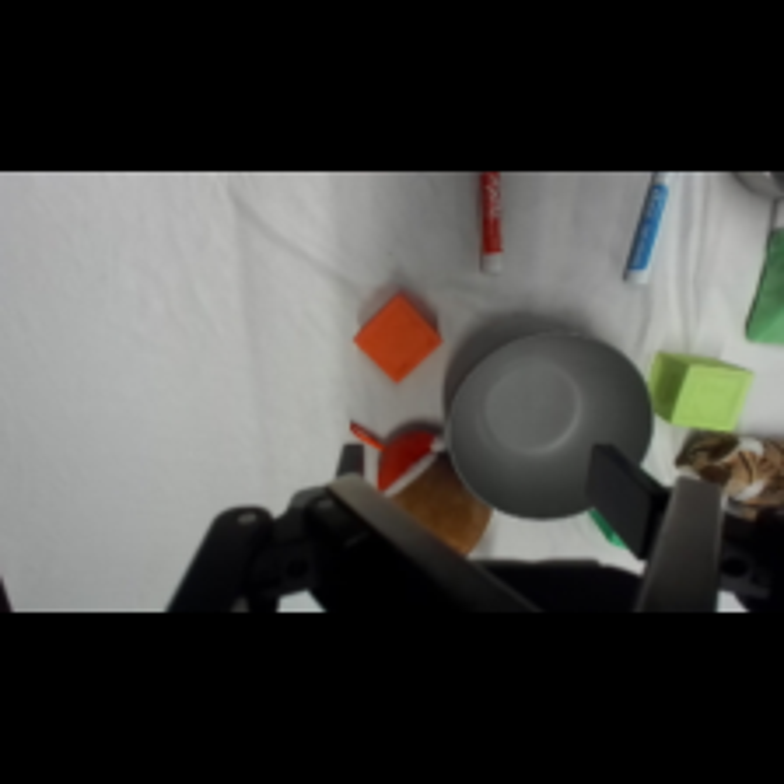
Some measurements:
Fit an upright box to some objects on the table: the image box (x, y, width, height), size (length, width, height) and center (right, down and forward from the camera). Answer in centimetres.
- light green cube: [651, 354, 101, 76]; [6.5, 6.3, 4.7]; [28.0, -0.3, 39.3] cm

